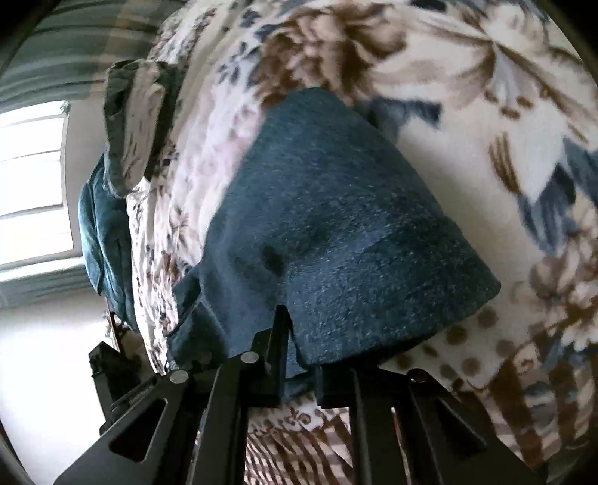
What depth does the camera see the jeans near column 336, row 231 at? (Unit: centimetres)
9.0
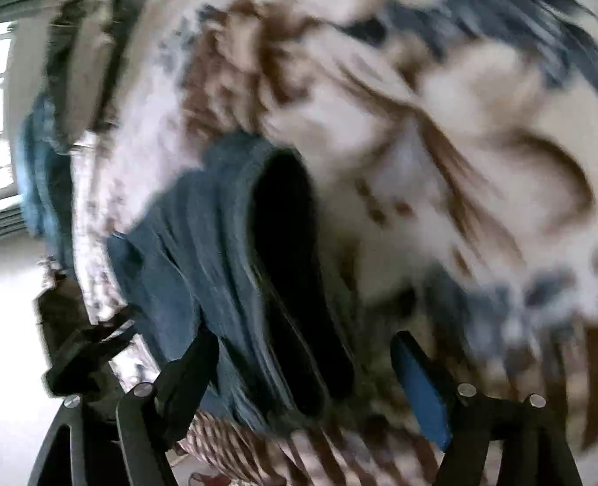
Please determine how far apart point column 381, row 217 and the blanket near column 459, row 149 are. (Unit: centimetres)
5.9
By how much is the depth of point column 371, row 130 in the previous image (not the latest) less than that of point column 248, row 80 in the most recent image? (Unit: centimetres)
9.0
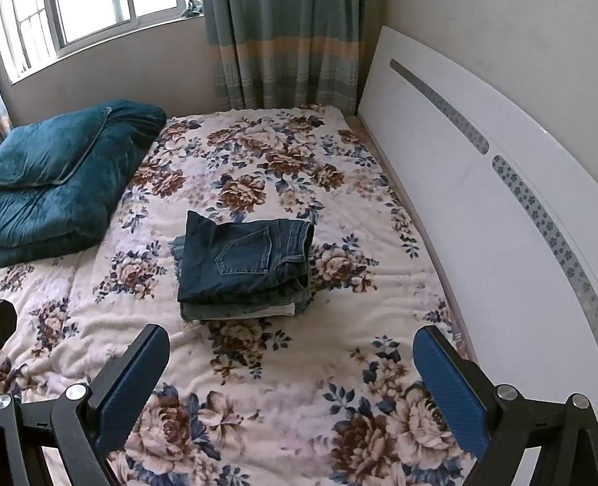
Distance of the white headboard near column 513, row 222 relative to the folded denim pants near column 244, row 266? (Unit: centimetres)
58.8
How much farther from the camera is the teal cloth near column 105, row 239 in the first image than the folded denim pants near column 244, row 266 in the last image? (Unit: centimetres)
10.1
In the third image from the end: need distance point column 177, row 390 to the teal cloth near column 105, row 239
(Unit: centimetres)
96.0
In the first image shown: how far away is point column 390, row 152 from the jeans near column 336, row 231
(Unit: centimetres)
4.5
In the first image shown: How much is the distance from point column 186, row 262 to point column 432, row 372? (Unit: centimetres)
31.4
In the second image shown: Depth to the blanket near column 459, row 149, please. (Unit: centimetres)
11.5
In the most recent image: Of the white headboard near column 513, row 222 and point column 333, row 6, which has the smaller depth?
white headboard near column 513, row 222
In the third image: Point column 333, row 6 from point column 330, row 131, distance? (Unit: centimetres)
62.4
